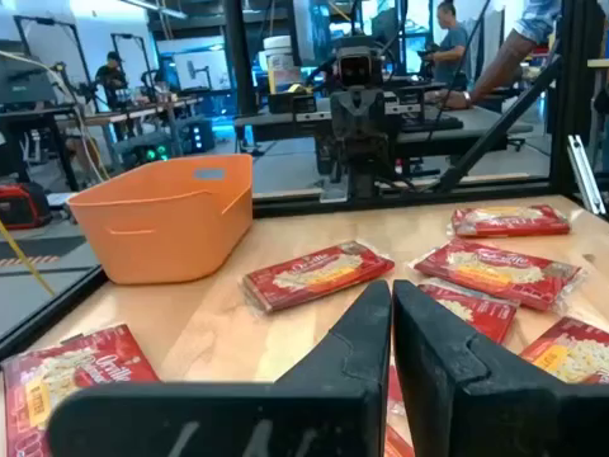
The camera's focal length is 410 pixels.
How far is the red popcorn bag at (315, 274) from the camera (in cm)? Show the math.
Physical span ≈ 16.8 cm
Endpoints: (249, 296), (378, 255)
Span in the image = √((378 − 249)² + (296 − 255)²) = 135 px
Depth = focal length × physical span / span in the image = 410 × 16.8 / 135 = 51.0 cm
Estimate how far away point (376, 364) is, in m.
0.063
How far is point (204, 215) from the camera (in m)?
0.493
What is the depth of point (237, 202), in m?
0.598
